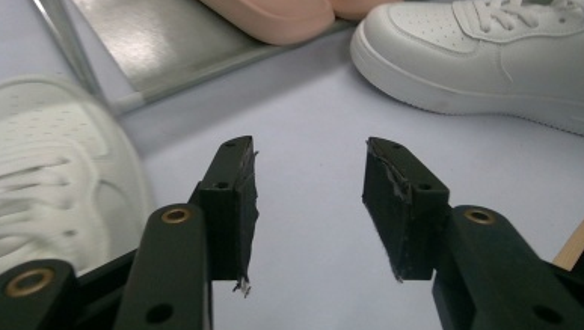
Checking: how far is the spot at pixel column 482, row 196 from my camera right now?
247 mm
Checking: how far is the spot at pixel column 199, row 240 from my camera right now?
68 mm
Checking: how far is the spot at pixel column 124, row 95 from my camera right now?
251 mm
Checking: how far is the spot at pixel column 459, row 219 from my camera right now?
74 mm
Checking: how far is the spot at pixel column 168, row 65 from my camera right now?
276 mm
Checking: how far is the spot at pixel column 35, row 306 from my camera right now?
51 mm
